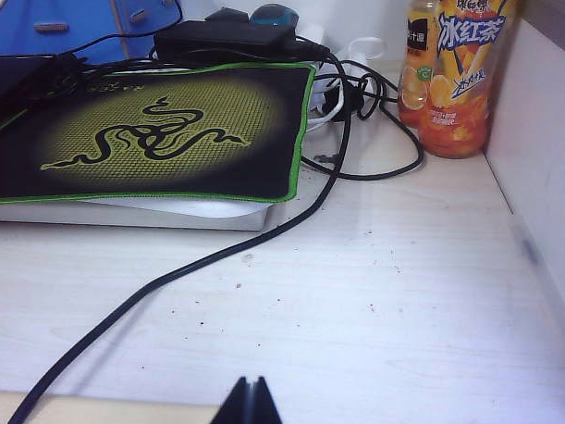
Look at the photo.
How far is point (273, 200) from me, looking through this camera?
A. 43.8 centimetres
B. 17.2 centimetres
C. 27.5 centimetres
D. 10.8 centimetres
C.

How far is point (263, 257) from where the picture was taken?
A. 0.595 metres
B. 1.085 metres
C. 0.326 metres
C.

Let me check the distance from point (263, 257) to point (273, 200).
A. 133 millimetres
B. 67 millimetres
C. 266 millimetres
B.

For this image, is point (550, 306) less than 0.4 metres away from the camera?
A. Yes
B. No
A.

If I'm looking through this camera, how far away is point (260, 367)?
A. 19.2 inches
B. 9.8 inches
B.

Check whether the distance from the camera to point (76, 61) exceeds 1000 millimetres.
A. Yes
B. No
B.

